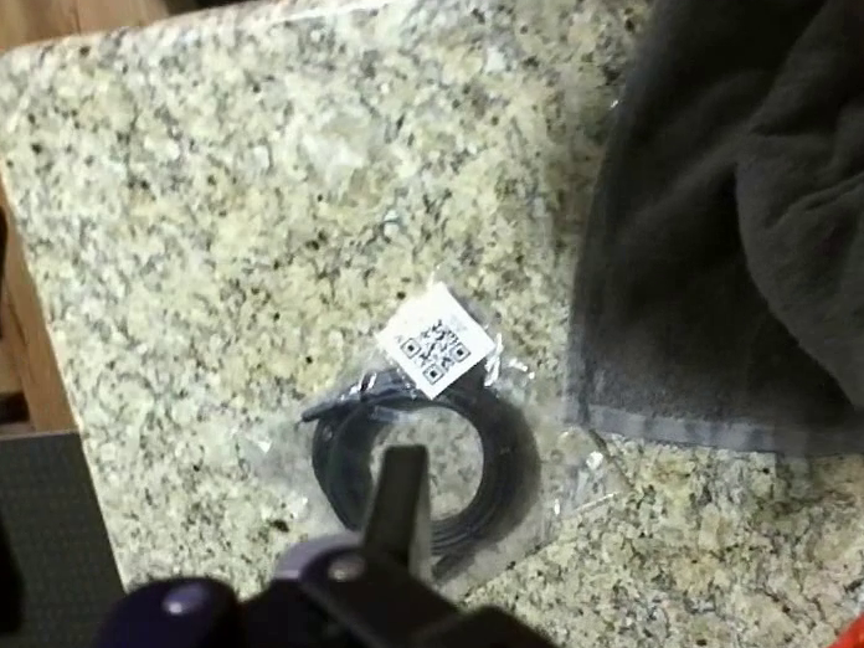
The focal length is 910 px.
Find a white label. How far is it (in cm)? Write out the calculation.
Position in the image: (435, 343)
Edge pixels: (402, 304), (464, 374)
Size in the image = √((464 − 402)² + (374 − 304)²) = 94 px
True size ≈ 5.6 cm
Distance from the camera = focal length × true size ÷ size in the image = 910 × 5.6 ÷ 94 = 54.2 cm
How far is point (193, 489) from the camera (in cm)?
61.1
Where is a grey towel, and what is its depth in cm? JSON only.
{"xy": [829, 220], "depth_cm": 41.5}
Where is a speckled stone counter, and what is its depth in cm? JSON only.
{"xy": [234, 232], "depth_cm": 55.3}
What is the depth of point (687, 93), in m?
0.481
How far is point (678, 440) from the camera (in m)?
0.546
